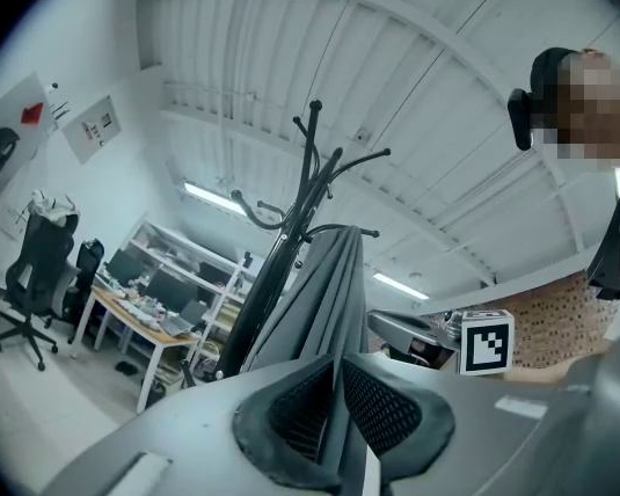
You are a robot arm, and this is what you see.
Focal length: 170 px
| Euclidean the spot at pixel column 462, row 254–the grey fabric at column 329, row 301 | 2.64 metres. |
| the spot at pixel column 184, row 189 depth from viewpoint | 2.99 metres. |
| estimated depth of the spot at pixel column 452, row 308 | 2.50 metres. |
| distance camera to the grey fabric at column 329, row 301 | 0.19 metres. |
